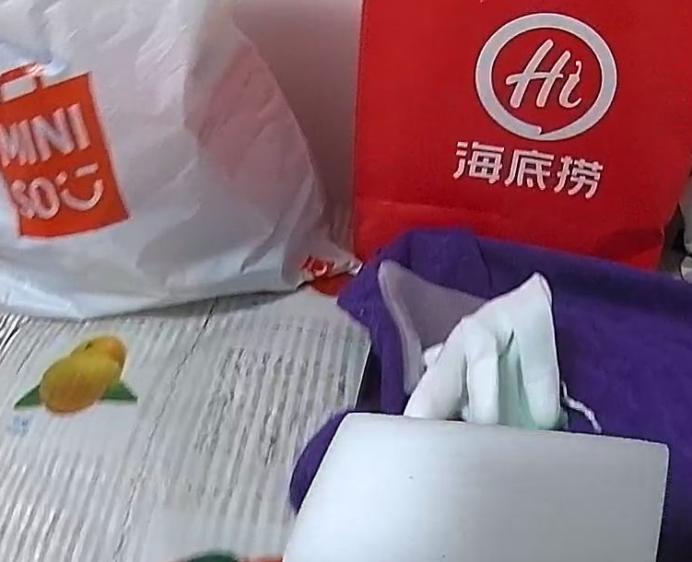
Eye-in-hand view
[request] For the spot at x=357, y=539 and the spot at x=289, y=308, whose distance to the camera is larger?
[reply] The spot at x=289, y=308
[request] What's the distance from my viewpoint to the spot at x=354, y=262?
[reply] ~417 mm
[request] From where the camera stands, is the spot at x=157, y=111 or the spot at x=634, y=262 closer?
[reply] The spot at x=157, y=111
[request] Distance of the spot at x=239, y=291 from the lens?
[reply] ~365 mm
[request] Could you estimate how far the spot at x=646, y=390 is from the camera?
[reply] ~310 mm
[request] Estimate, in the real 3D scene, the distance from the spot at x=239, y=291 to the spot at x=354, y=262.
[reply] ~93 mm
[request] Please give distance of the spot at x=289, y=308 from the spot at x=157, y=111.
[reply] ~163 mm
